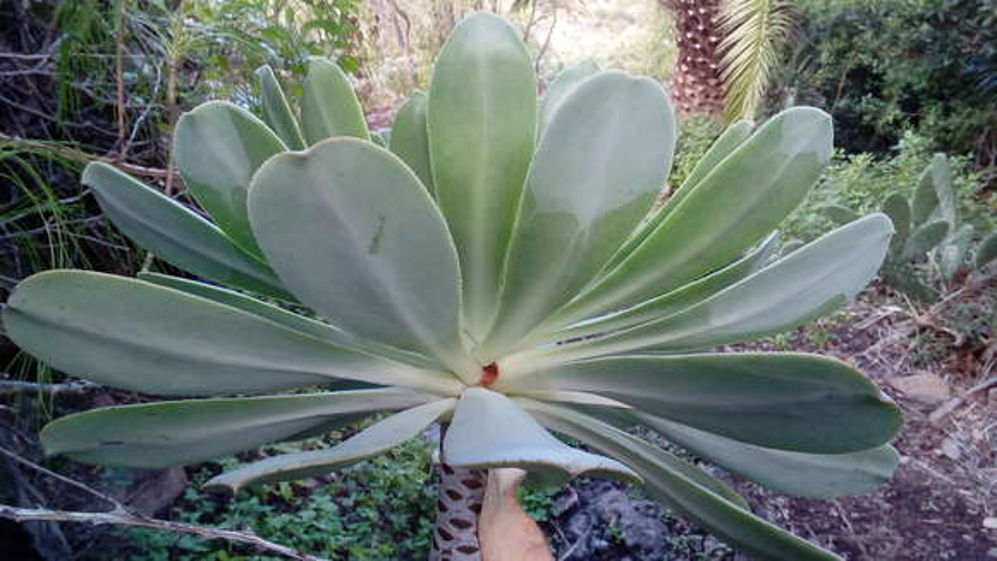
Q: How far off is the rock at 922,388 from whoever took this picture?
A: 188 centimeters.
